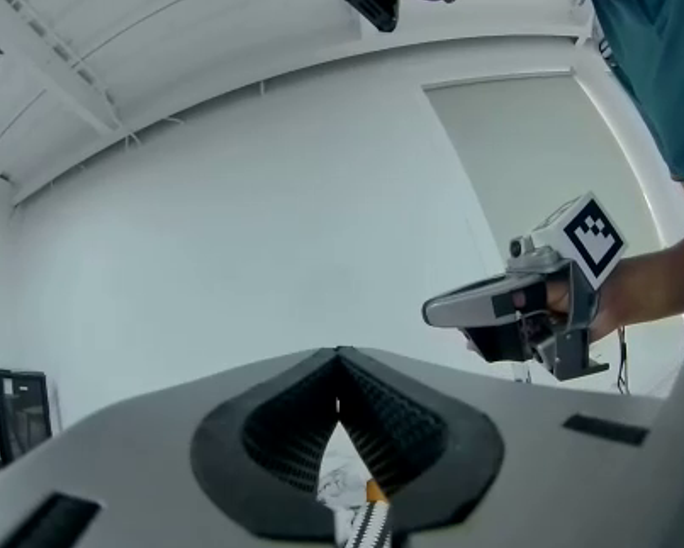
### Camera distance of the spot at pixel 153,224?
The depth of the spot at pixel 153,224 is 124.5 centimeters.

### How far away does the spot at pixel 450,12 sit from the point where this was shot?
The distance from the camera to the spot at pixel 450,12 comes out to 97.7 centimeters.

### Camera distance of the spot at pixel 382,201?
The distance from the camera to the spot at pixel 382,201 is 113.1 centimeters.

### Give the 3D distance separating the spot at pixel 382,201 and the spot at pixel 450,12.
A string stretched from the spot at pixel 382,201 to the spot at pixel 450,12 would measure 129.6 centimeters.

